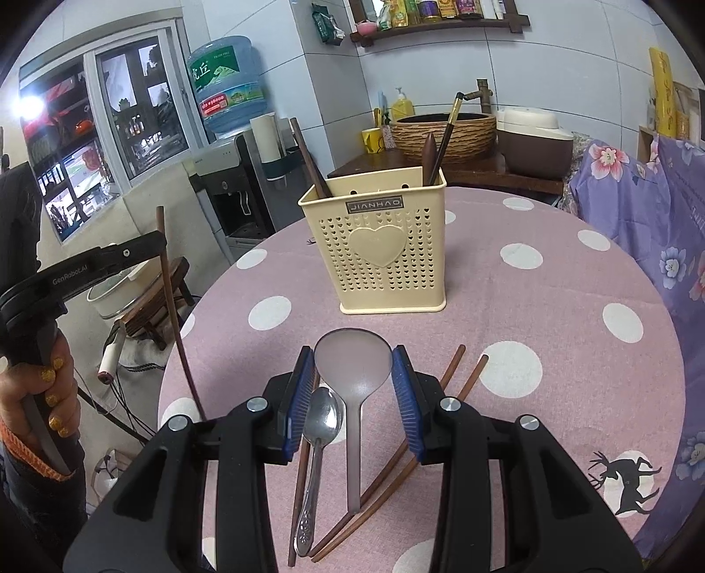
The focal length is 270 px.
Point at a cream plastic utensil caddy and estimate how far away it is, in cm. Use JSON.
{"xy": [380, 231], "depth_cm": 25.6}
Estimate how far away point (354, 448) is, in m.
0.099
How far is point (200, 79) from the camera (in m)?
0.639
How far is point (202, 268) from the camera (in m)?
1.055
